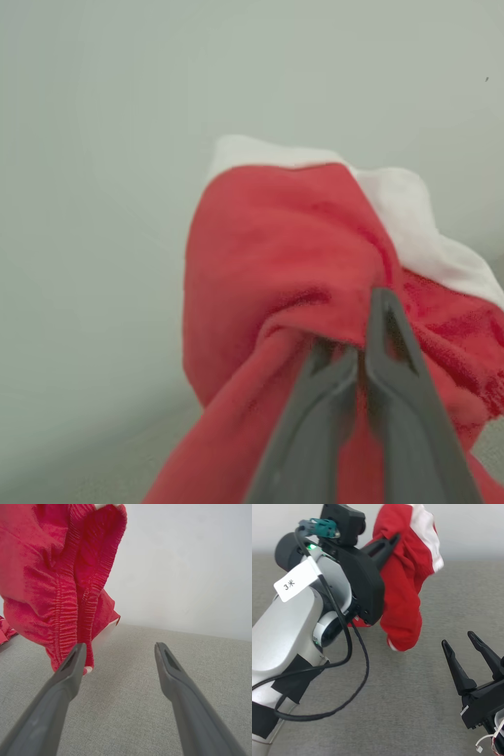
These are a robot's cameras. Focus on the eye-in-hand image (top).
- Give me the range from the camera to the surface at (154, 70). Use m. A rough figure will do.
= 0.41
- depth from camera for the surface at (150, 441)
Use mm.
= 462
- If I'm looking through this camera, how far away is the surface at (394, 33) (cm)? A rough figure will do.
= 48
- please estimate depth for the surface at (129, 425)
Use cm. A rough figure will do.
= 56
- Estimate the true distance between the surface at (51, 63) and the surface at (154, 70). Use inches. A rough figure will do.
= 3
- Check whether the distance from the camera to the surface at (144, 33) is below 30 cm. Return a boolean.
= False
